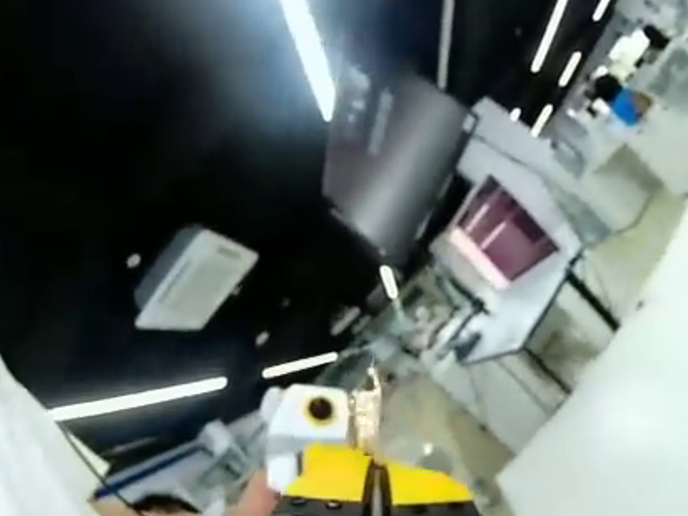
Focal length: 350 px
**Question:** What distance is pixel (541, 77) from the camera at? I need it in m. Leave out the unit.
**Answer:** 4.316

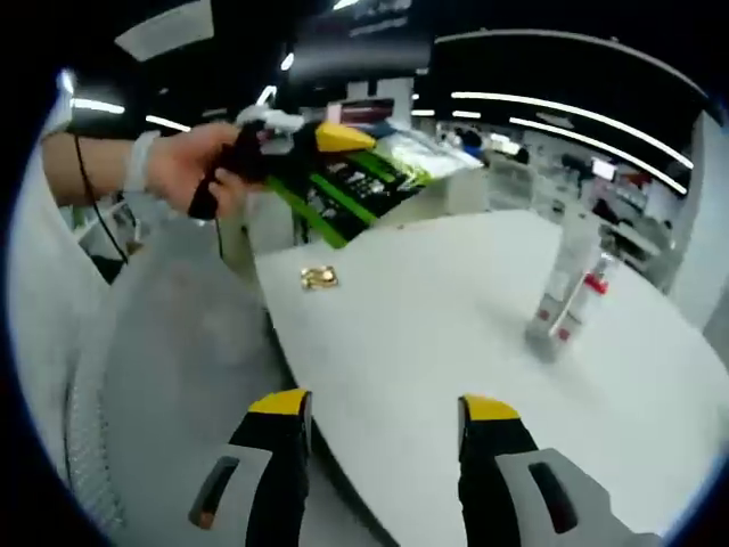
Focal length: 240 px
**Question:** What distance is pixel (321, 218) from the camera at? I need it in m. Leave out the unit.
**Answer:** 0.158

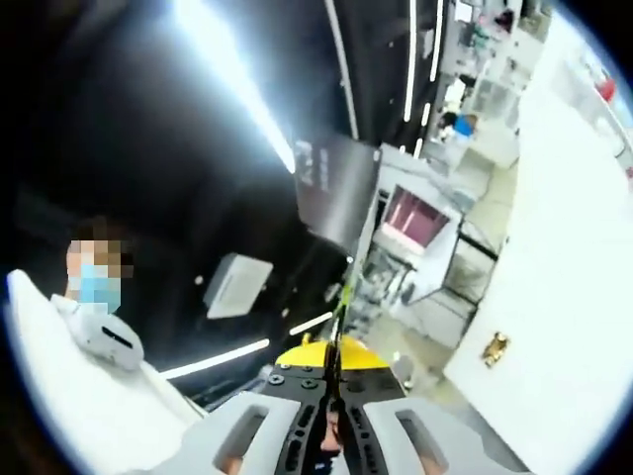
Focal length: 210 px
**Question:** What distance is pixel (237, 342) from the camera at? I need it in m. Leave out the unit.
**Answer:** 3.511

